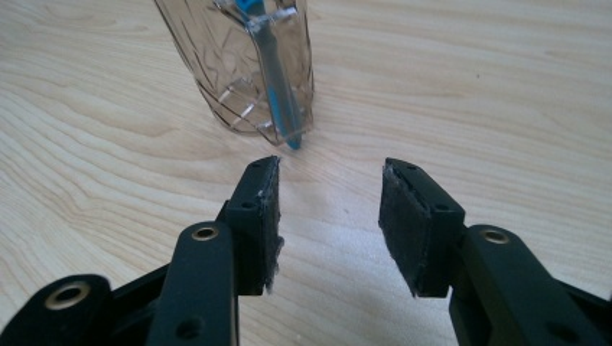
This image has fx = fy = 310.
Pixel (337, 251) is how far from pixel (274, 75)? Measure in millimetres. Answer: 84
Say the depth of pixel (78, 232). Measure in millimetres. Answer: 174
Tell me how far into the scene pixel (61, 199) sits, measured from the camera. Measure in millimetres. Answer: 191
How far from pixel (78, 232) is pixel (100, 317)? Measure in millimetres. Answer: 152
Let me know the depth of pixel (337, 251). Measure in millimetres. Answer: 148
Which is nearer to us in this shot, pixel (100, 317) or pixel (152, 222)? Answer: pixel (100, 317)
